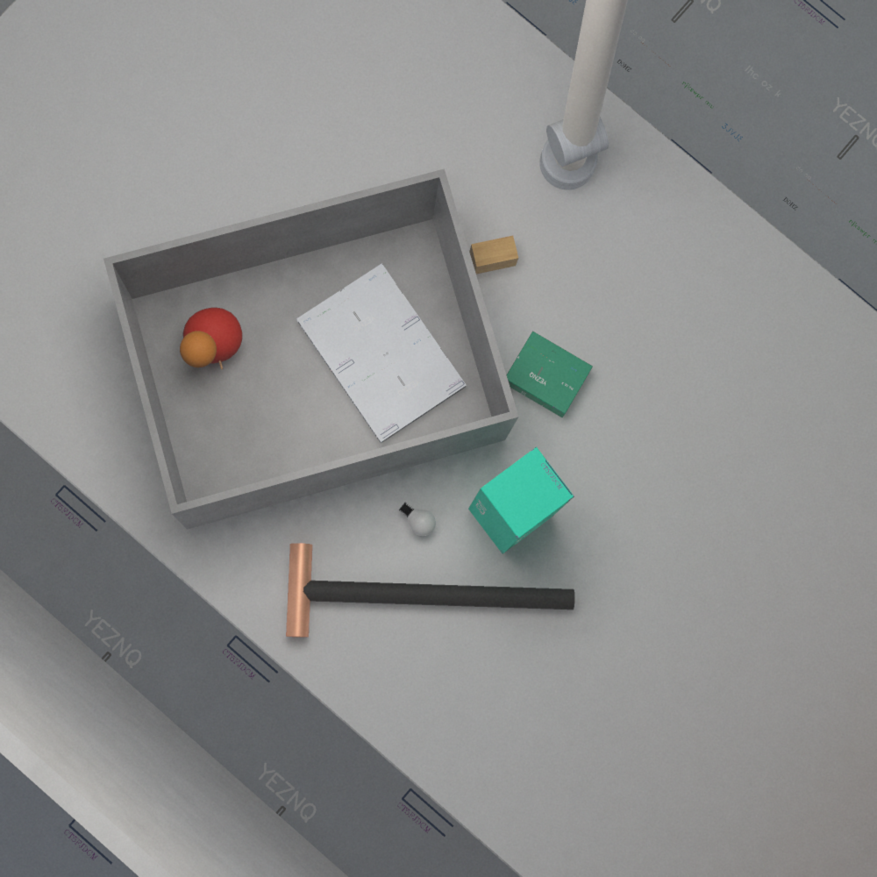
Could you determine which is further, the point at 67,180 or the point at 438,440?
the point at 67,180

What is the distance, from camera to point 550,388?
78.15 inches

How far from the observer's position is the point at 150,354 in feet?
6.54

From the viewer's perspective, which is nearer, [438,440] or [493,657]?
[438,440]

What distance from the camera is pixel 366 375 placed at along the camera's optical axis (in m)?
1.99

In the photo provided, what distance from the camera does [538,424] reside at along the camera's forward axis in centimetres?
200.7

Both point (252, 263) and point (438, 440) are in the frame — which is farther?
point (252, 263)

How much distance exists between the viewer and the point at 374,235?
2.03 metres

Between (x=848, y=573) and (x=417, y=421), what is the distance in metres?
0.56

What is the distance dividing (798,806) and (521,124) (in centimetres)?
90.4

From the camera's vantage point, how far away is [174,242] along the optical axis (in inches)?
72.64

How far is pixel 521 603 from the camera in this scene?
6.392ft

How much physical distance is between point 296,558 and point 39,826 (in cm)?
106.1

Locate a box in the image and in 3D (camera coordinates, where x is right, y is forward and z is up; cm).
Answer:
[547,374], at (13.3, 198.8, 7.8)

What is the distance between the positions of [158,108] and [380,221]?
1.064 ft

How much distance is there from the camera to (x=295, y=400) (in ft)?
6.54

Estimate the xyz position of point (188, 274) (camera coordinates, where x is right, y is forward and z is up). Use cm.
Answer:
(-30.0, 196.6, 19.8)

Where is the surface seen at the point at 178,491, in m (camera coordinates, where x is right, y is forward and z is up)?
(-0.298, 1.876, -0.061)
